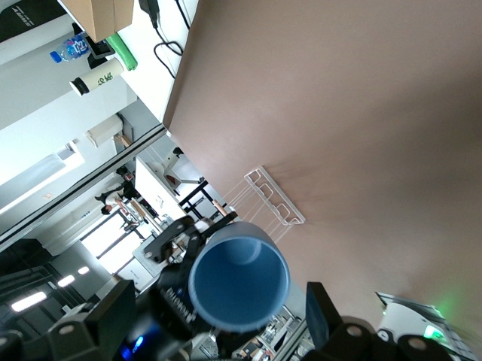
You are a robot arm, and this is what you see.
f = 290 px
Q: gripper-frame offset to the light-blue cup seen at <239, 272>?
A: right: 0.4 in / down: 1.3 in / forward: 3.8 in
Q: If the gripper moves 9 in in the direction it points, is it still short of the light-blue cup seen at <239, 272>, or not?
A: no
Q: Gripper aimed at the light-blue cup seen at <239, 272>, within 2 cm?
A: no
